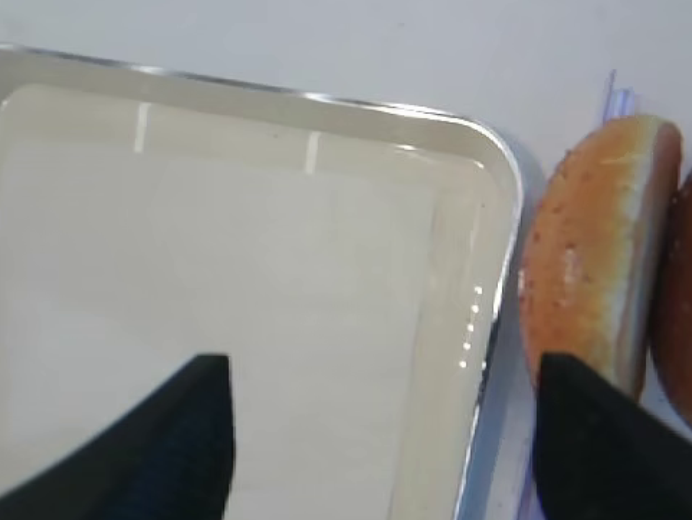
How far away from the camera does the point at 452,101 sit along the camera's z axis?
0.905 ft

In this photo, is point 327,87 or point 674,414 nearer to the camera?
point 674,414

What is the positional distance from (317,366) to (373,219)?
0.063 m

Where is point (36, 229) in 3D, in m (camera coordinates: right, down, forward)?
(-0.134, -0.013, 0.315)

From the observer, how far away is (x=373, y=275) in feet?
0.914

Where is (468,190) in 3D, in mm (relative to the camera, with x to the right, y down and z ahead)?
(48, -27, 270)

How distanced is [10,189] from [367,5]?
0.573 feet

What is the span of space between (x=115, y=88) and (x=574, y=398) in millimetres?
261

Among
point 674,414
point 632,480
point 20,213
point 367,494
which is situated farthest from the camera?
point 20,213

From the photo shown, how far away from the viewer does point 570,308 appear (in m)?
0.151

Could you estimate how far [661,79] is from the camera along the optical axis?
0.254m

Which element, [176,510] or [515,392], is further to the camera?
[515,392]

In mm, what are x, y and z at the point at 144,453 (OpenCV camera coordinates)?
(-24, 23, 87)

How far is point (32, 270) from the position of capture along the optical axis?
31.5 centimetres

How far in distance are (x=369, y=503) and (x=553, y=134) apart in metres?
0.158

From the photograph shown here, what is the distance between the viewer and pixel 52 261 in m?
0.313

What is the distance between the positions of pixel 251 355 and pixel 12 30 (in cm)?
18.2

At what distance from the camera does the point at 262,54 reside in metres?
0.298

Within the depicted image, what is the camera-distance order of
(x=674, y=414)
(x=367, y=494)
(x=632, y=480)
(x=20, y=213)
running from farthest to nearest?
(x=20, y=213), (x=367, y=494), (x=674, y=414), (x=632, y=480)

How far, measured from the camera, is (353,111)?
26.8cm

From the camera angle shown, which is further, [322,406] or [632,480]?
[322,406]

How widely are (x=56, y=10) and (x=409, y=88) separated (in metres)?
0.164

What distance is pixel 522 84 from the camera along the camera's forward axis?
26.8cm
